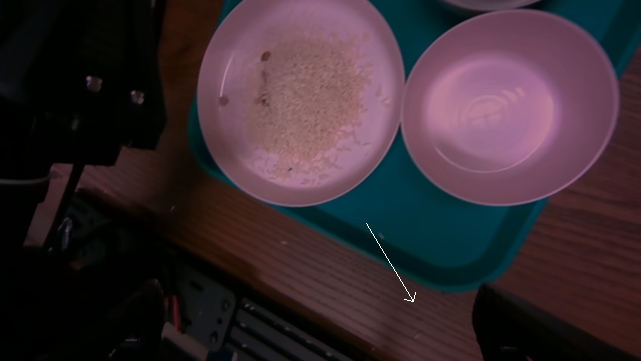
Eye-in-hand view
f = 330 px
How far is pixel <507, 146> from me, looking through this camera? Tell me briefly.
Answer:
The photo places pixel <507, 146> at a depth of 0.239 m.
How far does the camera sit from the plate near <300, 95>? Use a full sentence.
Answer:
The distance between the lens and the plate near <300, 95> is 0.271 m.
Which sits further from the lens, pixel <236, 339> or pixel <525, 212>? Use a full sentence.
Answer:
Of pixel <525, 212> and pixel <236, 339>, the one with the larger depth is pixel <236, 339>.
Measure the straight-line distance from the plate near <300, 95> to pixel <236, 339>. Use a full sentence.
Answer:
Going straight from the plate near <300, 95> to pixel <236, 339> covers 0.237 m.
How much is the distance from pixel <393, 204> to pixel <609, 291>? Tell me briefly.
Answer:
distance from pixel <393, 204> to pixel <609, 291> is roughly 0.163 m
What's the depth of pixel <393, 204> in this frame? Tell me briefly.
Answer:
Pixel <393, 204> appears at a camera distance of 0.272 m.
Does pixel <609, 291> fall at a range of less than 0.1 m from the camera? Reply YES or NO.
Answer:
NO.
